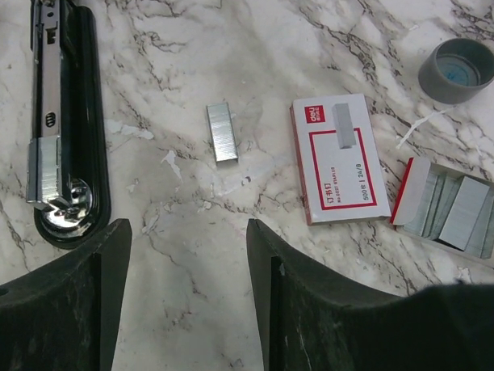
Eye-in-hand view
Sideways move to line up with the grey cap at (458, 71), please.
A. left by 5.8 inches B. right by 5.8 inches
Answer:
B
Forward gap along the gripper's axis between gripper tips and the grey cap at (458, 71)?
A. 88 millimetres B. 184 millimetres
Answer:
A
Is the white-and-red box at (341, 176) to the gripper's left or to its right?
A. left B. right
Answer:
B
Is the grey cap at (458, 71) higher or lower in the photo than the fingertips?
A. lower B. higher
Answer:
B
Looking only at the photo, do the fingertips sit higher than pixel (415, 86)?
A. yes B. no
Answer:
B
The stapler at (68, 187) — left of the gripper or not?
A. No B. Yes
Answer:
B
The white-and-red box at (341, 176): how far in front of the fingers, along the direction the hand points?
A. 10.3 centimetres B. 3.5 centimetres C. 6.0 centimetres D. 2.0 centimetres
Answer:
B
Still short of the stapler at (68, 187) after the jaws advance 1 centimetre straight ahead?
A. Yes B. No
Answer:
A
